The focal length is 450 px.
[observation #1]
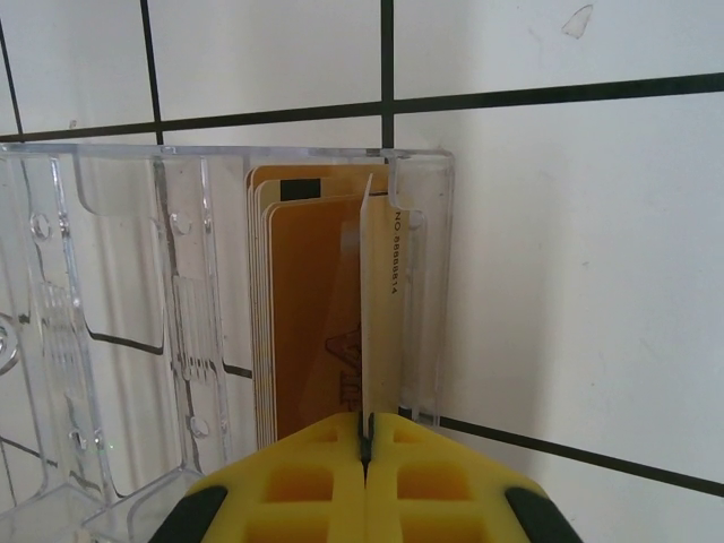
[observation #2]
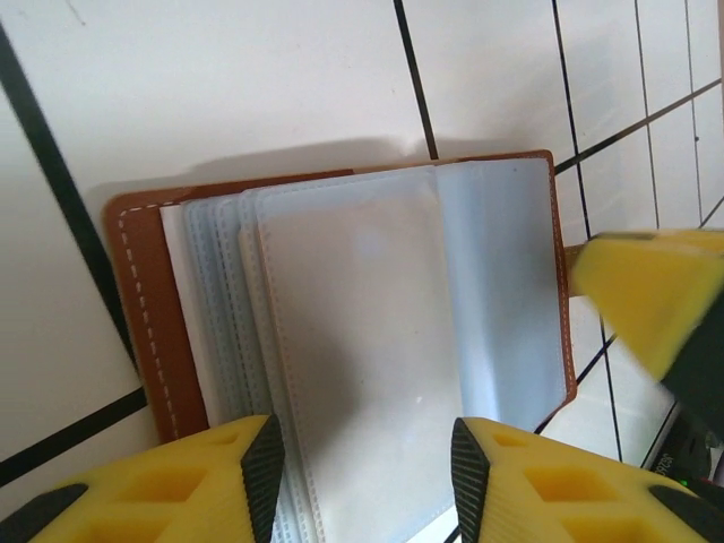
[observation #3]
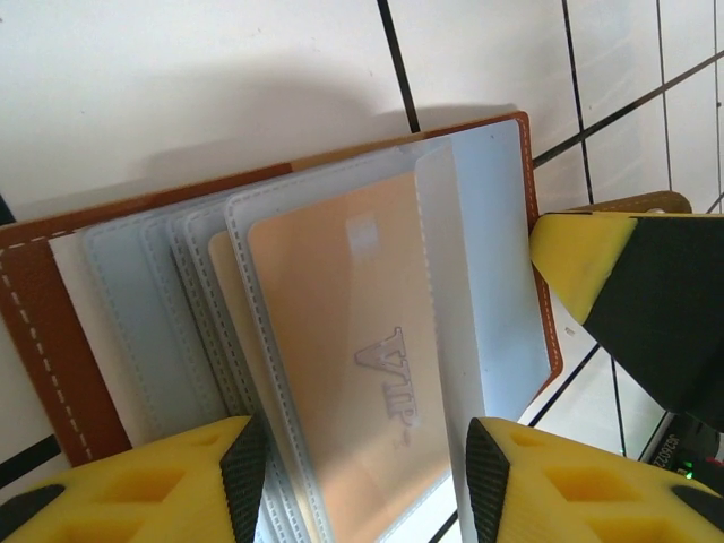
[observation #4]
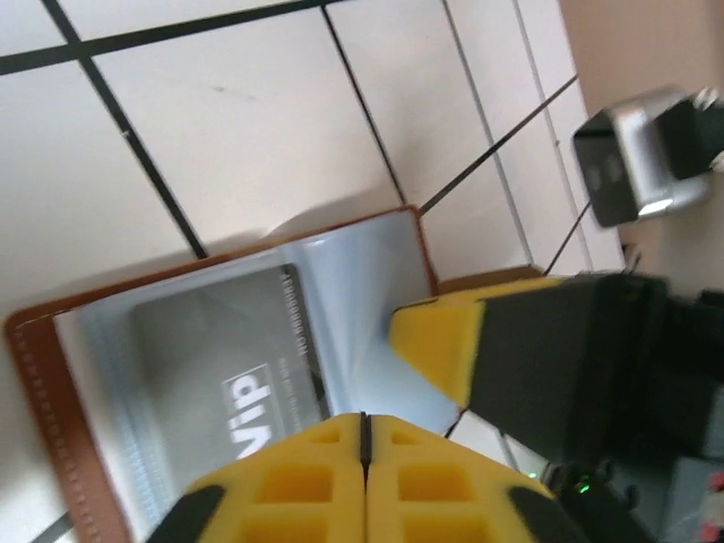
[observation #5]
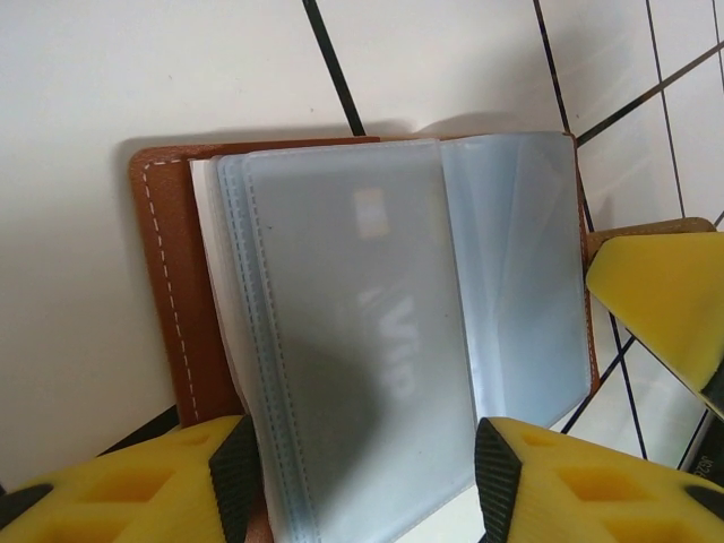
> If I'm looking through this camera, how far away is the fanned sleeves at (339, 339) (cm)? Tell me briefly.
Depth: 9.7 centimetres.
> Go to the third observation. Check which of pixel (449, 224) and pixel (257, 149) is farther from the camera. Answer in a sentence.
I'd go with pixel (449, 224).
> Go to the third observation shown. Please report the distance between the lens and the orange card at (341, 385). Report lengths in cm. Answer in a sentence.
It's 9.3 centimetres away.
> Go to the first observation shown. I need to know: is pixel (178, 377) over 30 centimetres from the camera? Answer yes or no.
No.
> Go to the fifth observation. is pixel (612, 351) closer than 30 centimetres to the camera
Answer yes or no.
Yes.
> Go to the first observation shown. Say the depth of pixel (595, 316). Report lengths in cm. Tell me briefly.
11.9 centimetres, roughly.
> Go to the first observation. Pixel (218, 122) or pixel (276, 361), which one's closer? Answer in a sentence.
That would be pixel (276, 361).
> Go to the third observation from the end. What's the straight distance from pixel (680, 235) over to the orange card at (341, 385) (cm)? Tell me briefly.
Best guess: 9.8 centimetres.
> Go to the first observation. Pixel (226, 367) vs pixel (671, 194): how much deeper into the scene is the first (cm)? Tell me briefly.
8.4 centimetres farther.
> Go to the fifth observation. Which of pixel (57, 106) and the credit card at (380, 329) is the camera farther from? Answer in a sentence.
It's the credit card at (380, 329).
